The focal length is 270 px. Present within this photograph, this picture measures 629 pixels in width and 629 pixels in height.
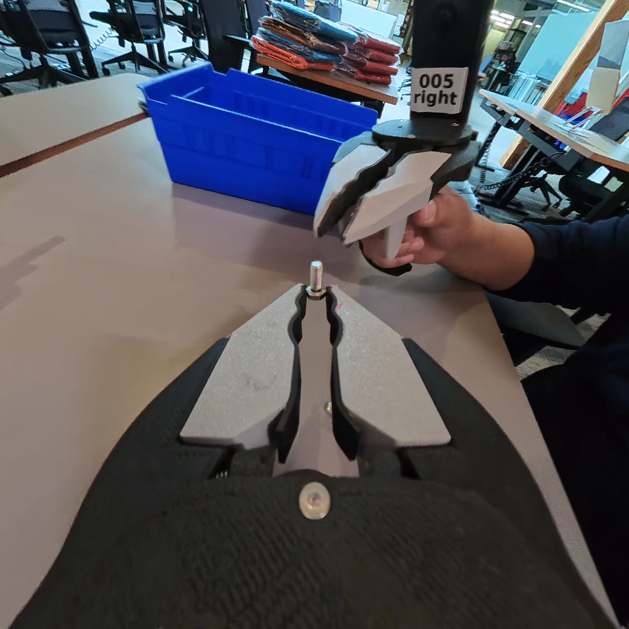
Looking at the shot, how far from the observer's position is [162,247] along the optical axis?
0.283 metres

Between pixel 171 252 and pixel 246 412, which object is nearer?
pixel 246 412

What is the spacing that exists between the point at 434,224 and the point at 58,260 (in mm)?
338

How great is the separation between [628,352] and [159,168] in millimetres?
603

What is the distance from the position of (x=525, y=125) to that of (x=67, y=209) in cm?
312.4

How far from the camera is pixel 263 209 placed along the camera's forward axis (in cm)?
37.1

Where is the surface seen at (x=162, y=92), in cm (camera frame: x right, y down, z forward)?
(-18.2, -26.7, 32.4)

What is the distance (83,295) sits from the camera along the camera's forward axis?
0.227 m

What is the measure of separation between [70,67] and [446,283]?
383.0 cm

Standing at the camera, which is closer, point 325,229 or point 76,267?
point 325,229

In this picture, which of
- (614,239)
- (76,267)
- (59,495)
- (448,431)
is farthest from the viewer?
(614,239)

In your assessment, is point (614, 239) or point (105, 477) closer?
point (105, 477)

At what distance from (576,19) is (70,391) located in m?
6.597

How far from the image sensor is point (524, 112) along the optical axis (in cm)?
214.3

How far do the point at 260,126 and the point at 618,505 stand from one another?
495mm

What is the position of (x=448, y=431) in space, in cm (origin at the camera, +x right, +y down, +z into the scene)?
(3.3, 2.8, 6.6)

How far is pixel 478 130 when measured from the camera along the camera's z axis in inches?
172.16

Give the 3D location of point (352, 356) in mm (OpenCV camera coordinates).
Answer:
(13, 14, 88)

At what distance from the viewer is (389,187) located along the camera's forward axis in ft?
0.484

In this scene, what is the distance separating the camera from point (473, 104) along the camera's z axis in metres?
4.819

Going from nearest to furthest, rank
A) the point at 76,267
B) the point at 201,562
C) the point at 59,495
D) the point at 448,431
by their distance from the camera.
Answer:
the point at 201,562 < the point at 448,431 < the point at 59,495 < the point at 76,267

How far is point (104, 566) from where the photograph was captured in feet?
0.141

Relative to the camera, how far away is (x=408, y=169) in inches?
6.37
